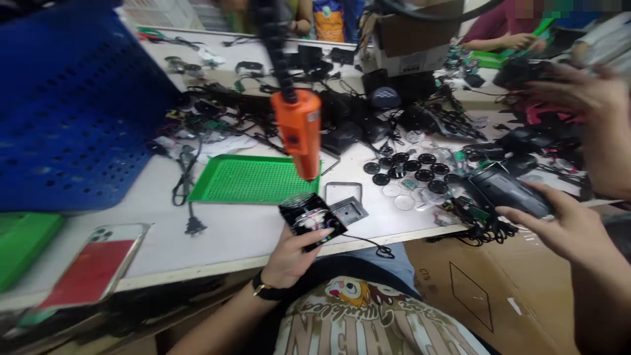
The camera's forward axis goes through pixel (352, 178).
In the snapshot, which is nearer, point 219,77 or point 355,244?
point 355,244

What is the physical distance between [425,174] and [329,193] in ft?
0.810

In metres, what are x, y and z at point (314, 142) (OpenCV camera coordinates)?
(-0.039, -0.050, 0.165)

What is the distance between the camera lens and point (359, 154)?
456 millimetres

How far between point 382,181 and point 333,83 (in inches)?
22.08

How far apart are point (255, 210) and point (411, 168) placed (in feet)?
1.293

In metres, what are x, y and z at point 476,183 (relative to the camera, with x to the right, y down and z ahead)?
(0.196, 0.010, 0.250)

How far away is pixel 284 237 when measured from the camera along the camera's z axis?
24.9 cm

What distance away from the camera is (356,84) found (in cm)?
66.1

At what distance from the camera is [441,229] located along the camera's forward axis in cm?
36.4

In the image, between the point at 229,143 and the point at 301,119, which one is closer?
the point at 301,119

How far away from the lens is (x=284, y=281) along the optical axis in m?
0.225

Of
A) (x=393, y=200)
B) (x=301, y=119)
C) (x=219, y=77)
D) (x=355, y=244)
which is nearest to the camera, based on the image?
(x=301, y=119)

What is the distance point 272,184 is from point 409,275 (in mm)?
488

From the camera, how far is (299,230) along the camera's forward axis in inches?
9.85

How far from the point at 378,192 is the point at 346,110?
324mm

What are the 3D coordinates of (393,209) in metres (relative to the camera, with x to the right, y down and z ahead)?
(0.095, 0.092, 0.367)

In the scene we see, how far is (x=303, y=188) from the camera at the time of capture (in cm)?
37.7

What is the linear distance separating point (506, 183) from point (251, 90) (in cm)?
73.9

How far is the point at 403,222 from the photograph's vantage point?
361 mm

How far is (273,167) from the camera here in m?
0.400

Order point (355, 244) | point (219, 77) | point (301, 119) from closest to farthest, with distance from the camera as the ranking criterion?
1. point (301, 119)
2. point (355, 244)
3. point (219, 77)
